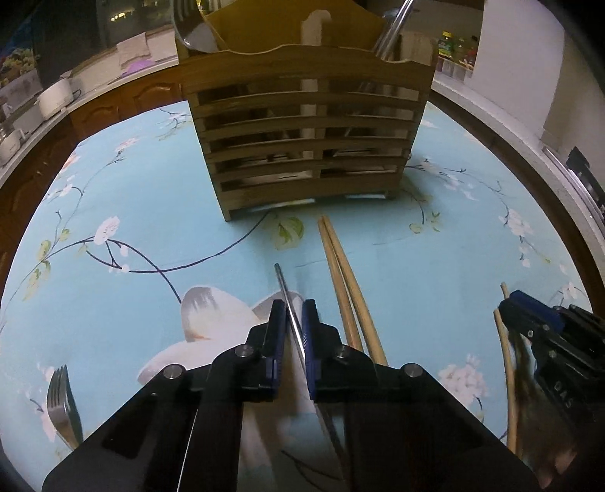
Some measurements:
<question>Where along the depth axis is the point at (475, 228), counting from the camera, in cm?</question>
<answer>Maybe 16.4 cm.</answer>
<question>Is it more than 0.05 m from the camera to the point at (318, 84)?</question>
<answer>yes</answer>
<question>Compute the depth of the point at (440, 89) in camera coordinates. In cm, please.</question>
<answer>That's 38.4 cm.</answer>
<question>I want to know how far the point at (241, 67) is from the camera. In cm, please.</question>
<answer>Somewhere near 8.5 cm.</answer>
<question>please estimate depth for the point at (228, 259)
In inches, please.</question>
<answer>5.8 in, roughly.</answer>
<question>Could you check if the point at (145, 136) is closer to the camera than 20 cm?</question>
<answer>no</answer>
